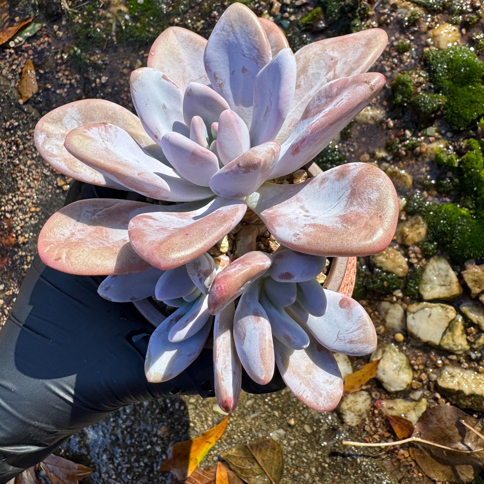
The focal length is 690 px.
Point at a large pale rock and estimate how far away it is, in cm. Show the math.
Position in the image: (428, 321)
Endpoints: (406, 325), (456, 315)
Size in pixels = √((456 - 406)² + (325 - 315)²) = 51 px
Actual size ≈ 3.3 cm
Depth = focal length · actual size / size in pixels = 690 · 3.3 / 51 = 44.6 cm
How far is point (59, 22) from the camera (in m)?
0.476
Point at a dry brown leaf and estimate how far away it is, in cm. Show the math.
Position in the image: (192, 452)
Endpoints: (168, 471), (228, 420)
Size in pixels = √((228 - 168)² + (471 - 420)²) = 79 px
Actual size ≈ 5.4 cm
Depth = focal length · actual size / size in pixels = 690 · 5.4 / 79 = 47.2 cm
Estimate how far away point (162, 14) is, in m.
0.465
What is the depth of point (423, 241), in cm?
44.7
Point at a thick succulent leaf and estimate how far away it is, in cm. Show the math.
Position in the image: (332, 211)
Endpoints: (256, 212), (397, 209)
Size in pixels = √((397 - 256)² + (212 - 209)²) = 141 px
Actual size ≈ 5.8 cm
Depth = focal length · actual size / size in pixels = 690 · 5.8 / 141 = 28.4 cm
